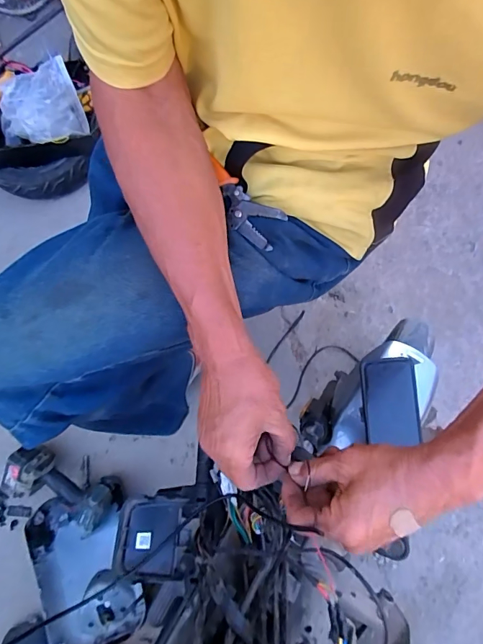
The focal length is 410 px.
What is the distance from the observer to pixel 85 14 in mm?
267

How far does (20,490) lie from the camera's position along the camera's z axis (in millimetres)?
917

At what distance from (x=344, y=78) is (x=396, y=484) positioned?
309 mm

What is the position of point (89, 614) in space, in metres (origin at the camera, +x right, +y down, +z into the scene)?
(-0.300, 0.577, 0.880)

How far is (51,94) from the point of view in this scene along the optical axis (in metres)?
0.842

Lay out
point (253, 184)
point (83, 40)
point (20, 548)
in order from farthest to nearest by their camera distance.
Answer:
point (20, 548), point (253, 184), point (83, 40)

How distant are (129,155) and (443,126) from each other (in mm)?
250

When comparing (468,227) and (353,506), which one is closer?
(353,506)

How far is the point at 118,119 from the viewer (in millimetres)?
326

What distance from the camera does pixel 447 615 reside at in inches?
36.24

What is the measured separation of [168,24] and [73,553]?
100.8cm

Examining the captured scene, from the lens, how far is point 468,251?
3.300ft

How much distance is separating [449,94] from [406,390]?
1.495ft

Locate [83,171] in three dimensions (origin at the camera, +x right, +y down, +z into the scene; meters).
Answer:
(-0.395, -0.381, 1.003)

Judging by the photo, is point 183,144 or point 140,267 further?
point 140,267

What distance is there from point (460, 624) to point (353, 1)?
3.813 ft

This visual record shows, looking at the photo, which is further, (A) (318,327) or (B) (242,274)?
(A) (318,327)

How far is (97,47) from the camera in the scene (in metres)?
0.287

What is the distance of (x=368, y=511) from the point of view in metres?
0.333

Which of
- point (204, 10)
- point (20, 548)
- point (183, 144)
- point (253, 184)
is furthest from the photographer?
point (20, 548)

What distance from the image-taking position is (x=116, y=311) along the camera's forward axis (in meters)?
0.396

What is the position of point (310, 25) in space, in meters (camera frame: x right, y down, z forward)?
(0.040, -0.172, 0.219)

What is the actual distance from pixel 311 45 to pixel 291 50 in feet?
0.045
